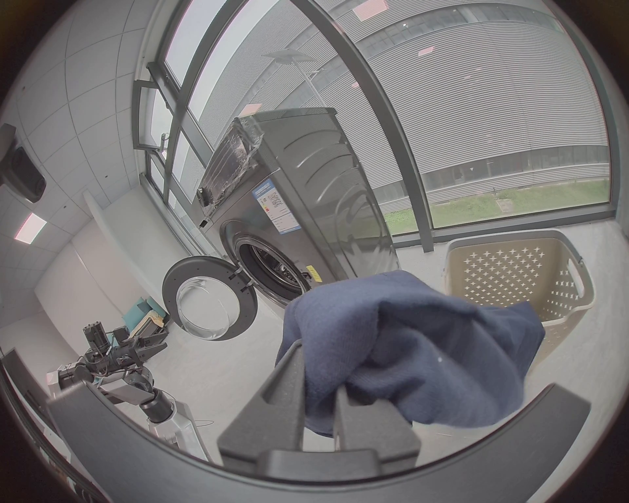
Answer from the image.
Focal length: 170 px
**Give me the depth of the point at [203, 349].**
125.6 cm

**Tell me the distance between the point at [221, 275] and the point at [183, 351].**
160.8 cm

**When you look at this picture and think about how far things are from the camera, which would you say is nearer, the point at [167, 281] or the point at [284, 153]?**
the point at [284, 153]

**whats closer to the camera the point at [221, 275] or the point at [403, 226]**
the point at [221, 275]

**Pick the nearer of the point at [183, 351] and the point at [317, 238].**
the point at [317, 238]

